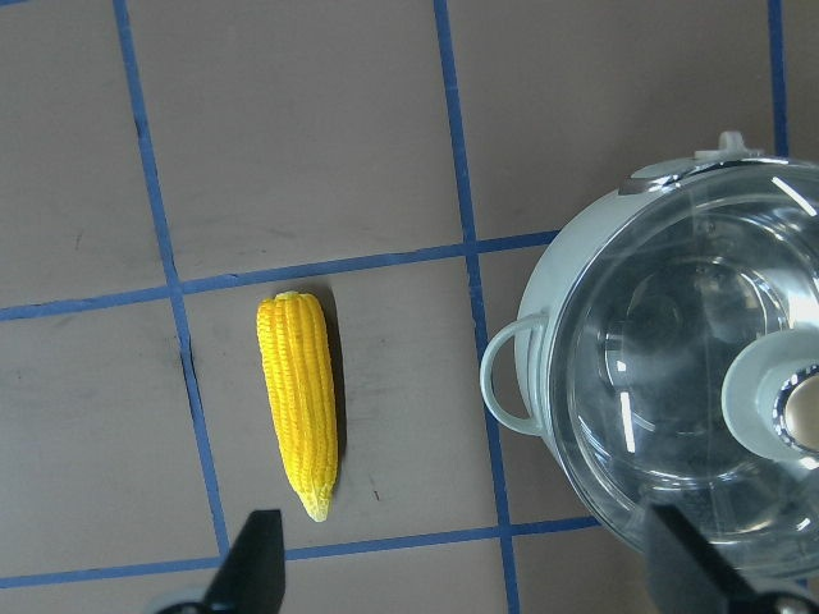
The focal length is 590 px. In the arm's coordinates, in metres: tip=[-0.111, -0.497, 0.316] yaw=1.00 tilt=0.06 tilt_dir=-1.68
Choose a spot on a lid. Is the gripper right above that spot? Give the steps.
Lid: pixel (709, 274)
Going straight down, the gripper lands at: (448, 329)
Error right in the picture ≈ 0.181 m
Error up in the picture ≈ 0.046 m
Picture right, in the arm's axes = (cos(yaw), sin(yaw)) = (cos(1.00), sin(1.00)) = (0.540, 0.841)
Picture up, in the arm's axes = (-sin(yaw), cos(yaw)) = (-0.841, 0.540)
Move = error right × picture right + error up × picture up = 0.181 × (0.540, 0.841) + 0.046 × (-0.841, 0.540) = (0.059, 0.177) m
Target = tip + move = (-0.111, -0.497) + (0.059, 0.177) = (-0.052, -0.320) m
Distance to move = √(0.059² + 0.177²) = 0.187 m
Lined up (within 0.02 m)? 0.187 ≥ 0.02, so no
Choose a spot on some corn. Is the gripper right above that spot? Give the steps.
Corn: pixel (291, 326)
Going straight down, the gripper lands at: (448, 329)
Error right in the picture ≈ -0.116 m
Error up in the picture ≈ 0.010 m
Picture right, in the arm's axes = (cos(yaw), sin(yaw)) = (cos(1.00), sin(1.00)) = (0.540, 0.841)
Picture up, in the arm's axes = (-sin(yaw), cos(yaw)) = (-0.841, 0.540)
Move = error right × picture right + error up × picture up = -0.116 × (0.540, 0.841) + 0.010 × (-0.841, 0.540) = (-0.071, -0.092) m
Target = tip + move = (-0.111, -0.497) + (-0.071, -0.092) = (-0.182, -0.589) m
Distance to move = √((-0.071)² + (-0.092)²) = 0.116 m
Lined up (within 0.02 m)? 0.116 ≥ 0.02, so no
